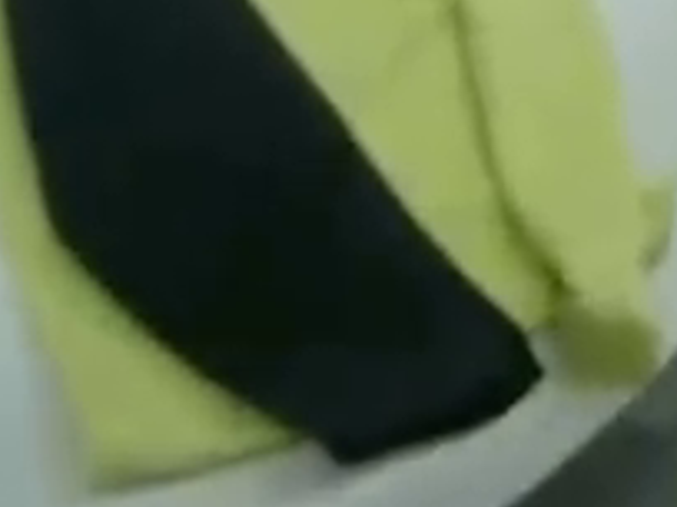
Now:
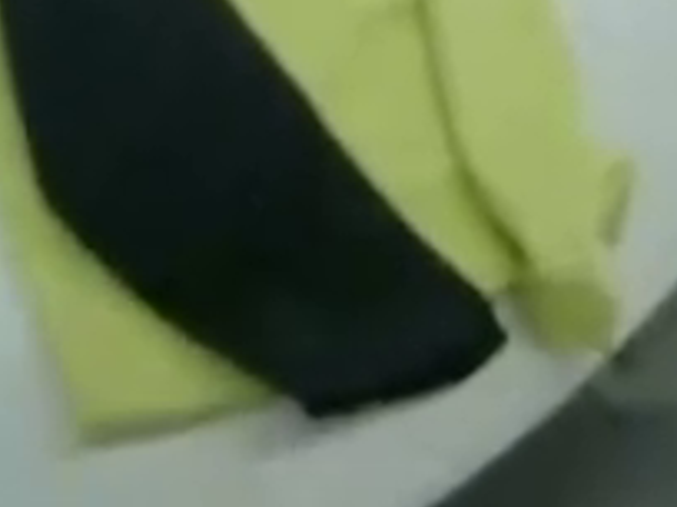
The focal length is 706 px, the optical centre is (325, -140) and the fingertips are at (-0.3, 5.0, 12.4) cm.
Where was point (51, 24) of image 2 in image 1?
[63, 30]
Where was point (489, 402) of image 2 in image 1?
[521, 440]
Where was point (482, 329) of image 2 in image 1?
[517, 365]
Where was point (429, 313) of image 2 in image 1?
[461, 348]
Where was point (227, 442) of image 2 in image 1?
[246, 486]
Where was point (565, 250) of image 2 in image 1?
[607, 280]
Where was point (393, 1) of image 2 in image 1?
[428, 8]
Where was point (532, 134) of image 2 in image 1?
[575, 156]
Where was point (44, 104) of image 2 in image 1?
[53, 116]
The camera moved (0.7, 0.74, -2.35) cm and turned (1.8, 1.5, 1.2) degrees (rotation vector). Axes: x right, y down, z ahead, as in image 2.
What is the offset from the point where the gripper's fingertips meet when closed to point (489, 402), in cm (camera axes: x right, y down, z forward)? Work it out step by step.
In image 1: (521, 440)
Lens distortion: too large to triangulate
Depth by eye ≈ 20.4 cm
Right of the camera ≈ 6.3 cm
Down from the camera ≈ 20.7 cm
From the fingertips = (right, down, depth) - fingertips = (6.3, 20.7, 20.4) - (-0.3, 5.0, 12.4) = (6.6, 15.7, 8.0) cm
Would closing now pinch that exact spot? no
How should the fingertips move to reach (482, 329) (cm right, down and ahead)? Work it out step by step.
In image 1: (517, 365)
Lens distortion: too large to triangulate
Depth by eye ≈ 21.2 cm
Right of the camera ≈ 5.8 cm
Down from the camera ≈ 17.2 cm
From the fingertips = (right, down, depth) - fingertips = (5.8, 17.2, 21.2) - (-0.3, 5.0, 12.4) = (6.1, 12.2, 8.8) cm
Would closing now pinch that exact spot? no
